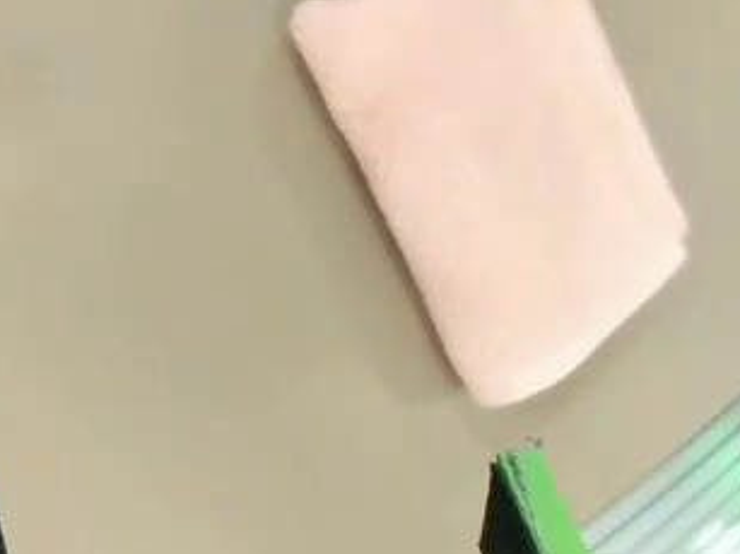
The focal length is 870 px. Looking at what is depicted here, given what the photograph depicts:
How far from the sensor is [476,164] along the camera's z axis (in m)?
0.49

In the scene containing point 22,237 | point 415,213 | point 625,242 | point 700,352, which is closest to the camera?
point 22,237

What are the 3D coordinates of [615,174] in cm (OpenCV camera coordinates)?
(15.3, -6.2, 52.6)

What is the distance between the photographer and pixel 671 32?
2.120ft

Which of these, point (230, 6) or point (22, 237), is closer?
point (22, 237)

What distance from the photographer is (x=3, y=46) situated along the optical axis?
1.397ft

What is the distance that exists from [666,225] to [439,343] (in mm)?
165

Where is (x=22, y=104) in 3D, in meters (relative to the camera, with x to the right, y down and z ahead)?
(-0.182, -0.091, 0.430)

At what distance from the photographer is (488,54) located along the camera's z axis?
49.5 cm

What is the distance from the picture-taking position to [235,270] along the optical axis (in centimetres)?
47.8

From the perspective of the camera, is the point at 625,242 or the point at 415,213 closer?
the point at 415,213

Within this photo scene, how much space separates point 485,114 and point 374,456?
20.9 centimetres

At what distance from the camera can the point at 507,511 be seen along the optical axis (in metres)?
0.13

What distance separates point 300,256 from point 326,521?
0.507 ft

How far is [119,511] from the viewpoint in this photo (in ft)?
1.45

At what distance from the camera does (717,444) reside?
2.747 feet

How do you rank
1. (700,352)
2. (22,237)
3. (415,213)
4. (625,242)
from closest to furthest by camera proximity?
(22,237) < (415,213) < (625,242) < (700,352)

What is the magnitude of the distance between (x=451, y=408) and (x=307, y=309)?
0.11 meters

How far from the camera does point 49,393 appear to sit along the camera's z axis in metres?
0.43

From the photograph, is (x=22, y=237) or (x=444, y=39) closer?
(x=22, y=237)

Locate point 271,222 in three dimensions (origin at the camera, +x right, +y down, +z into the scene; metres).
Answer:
(-0.055, -0.030, 0.489)

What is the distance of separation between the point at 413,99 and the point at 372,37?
41 mm

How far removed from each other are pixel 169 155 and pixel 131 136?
0.02m
